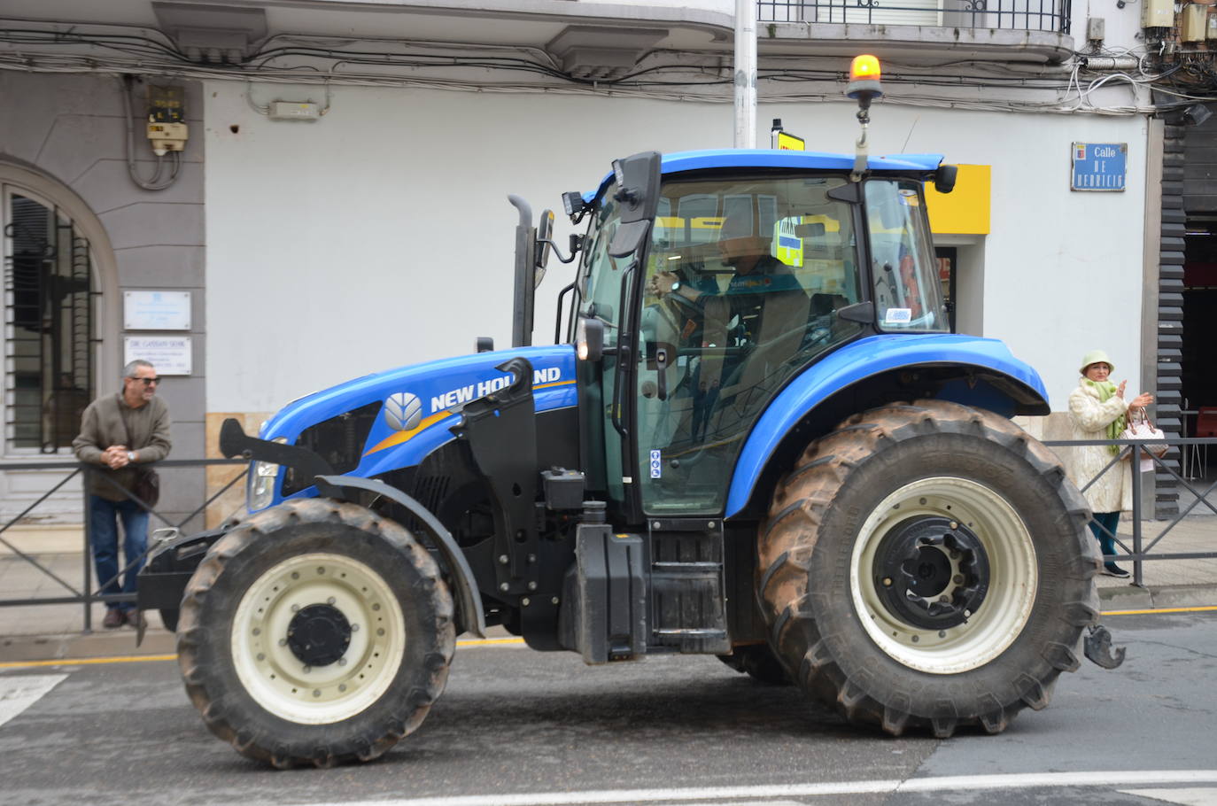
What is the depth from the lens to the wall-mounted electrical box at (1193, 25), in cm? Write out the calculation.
Edges: (1195, 2), (1195, 43)
Actual span parallel to the image plane ≈ 41.7 cm
Apparent span = 43 − 2 = 41 px
Focal length ≈ 1250 px
Distance from the camera = focal length × actual span ÷ apparent span = 1250 × 41.7 ÷ 41 = 1271.3 cm
